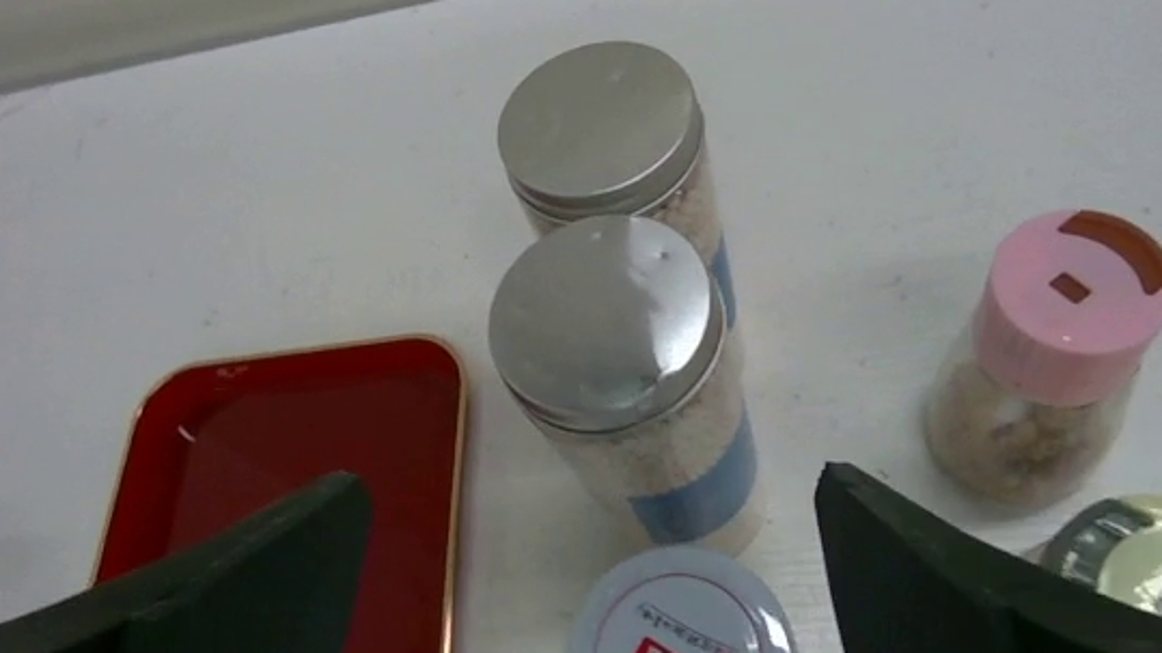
<question>How much distance separates the camera from the cap located at <1076, 304> (cm)? No need to be exact. Answer in JSON.</question>
<answer>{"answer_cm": 23}</answer>
<question>How far should the jaws open to grab the pink-capped bottle located at <1033, 386> (cm)? No need to be exact. Answer in JSON.</question>
<answer>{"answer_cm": 5}</answer>
<question>How far into the scene is the pink-capped bottle located at <1033, 386>, counting from the camera (cm)? No need to be exact. Answer in JSON.</question>
<answer>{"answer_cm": 24}</answer>
